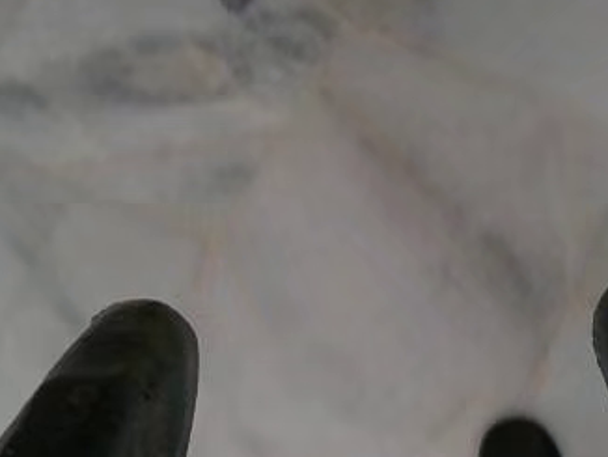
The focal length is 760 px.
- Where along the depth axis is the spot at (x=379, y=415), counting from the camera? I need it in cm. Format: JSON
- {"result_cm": 63.2}
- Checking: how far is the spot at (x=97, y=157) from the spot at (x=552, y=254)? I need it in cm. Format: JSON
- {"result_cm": 43.3}
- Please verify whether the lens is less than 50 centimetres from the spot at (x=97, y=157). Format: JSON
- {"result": false}
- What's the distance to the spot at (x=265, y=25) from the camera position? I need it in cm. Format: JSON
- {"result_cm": 73.8}
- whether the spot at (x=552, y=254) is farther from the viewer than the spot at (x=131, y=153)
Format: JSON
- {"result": false}
